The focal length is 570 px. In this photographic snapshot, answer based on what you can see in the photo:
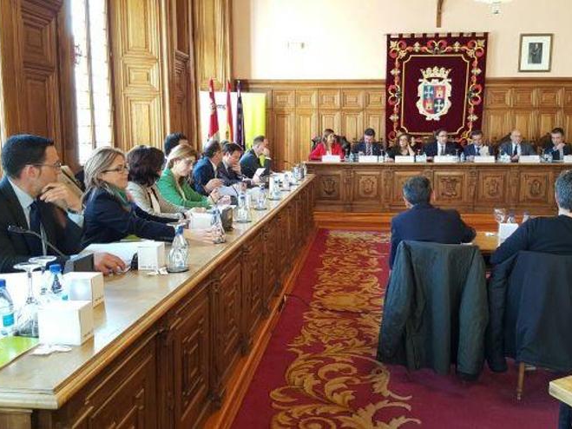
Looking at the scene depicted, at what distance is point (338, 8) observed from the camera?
10.6 meters

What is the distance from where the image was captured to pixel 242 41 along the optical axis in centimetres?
1096

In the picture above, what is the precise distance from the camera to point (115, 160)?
9.72 feet

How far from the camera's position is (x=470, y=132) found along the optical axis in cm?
1054

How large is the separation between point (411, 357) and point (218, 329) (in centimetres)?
112

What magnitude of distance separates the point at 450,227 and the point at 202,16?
799cm

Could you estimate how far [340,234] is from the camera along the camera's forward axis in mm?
7955

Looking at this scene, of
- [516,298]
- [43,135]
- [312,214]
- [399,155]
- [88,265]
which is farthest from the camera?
[399,155]

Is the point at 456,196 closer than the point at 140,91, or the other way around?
the point at 140,91

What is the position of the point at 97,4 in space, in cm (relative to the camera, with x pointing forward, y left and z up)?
(629, 204, 227)

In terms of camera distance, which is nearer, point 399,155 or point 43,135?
point 43,135

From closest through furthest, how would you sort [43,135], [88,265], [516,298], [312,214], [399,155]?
[88,265] < [516,298] < [43,135] < [312,214] < [399,155]

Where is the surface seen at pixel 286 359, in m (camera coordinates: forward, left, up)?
(3.63, 0.00, -0.92)

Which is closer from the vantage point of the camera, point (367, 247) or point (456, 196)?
point (367, 247)

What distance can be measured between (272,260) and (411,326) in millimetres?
1658

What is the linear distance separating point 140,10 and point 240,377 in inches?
191

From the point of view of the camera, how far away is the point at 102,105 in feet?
21.1

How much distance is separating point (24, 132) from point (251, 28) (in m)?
7.44

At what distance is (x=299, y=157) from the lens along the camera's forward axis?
11.2m

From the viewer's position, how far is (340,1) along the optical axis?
34.8 feet

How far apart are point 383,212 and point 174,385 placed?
7.18 meters

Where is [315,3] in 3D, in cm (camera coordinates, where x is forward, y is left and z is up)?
(1068, -56, 395)

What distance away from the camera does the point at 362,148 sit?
10.0 m
